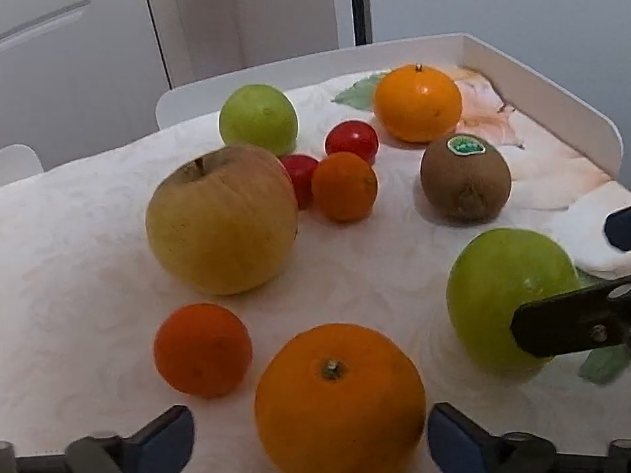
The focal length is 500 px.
To stop the kiwi from being pushed sideways into the small mandarin at 202,350, which side of the kiwi should a stopper go on, left or right, as the camera sees it?

left

If the camera wanted to lean toward the kiwi, which way would it lean, left or right?

right

Suppose you trimmed away the left half of the picture. Would most of the small mandarin at 202,350 remain?

no

Suppose the gripper picks items starting from the bottom of the frame and working up. Which of the kiwi or the small mandarin at 202,350 does it pick second?

the kiwi

